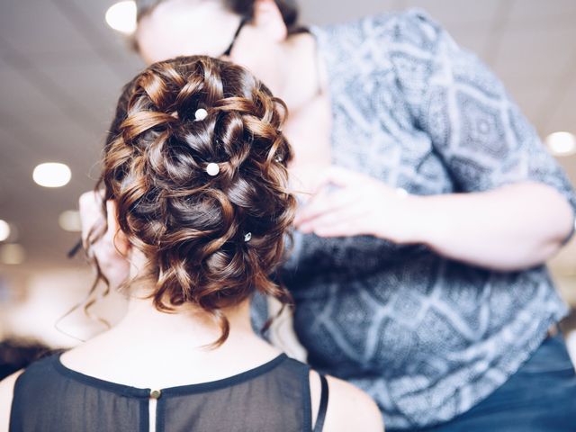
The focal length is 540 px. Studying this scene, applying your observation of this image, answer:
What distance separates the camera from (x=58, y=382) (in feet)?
2.84

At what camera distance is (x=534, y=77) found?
3713mm

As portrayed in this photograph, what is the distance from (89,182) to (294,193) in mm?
4857

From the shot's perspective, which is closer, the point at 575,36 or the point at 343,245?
the point at 343,245

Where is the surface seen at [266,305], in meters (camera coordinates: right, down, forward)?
(-0.06, 0.24, 1.42)

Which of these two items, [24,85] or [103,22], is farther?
[24,85]

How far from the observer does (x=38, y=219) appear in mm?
6758

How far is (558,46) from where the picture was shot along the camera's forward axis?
3.34 meters

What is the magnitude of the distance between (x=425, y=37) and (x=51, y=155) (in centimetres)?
428

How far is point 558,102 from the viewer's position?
411 cm

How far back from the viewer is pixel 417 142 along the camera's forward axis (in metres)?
1.18

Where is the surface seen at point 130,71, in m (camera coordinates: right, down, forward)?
(-1.01, -0.93, 3.47)

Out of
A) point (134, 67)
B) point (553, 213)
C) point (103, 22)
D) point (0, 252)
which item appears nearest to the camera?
point (553, 213)

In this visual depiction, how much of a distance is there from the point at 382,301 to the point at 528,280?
0.32 metres

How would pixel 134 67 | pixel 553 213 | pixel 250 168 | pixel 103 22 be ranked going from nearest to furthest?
pixel 250 168, pixel 553 213, pixel 103 22, pixel 134 67

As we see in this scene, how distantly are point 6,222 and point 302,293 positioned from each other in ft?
22.0

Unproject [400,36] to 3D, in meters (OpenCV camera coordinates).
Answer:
(0.25, -0.40, 1.20)

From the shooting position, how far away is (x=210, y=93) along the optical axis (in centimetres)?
85

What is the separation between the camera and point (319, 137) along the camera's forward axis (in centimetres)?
129

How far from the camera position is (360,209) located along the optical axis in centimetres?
99

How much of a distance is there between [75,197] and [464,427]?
18.4ft

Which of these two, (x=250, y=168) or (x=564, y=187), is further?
(x=564, y=187)

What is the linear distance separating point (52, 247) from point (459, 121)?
27.5ft
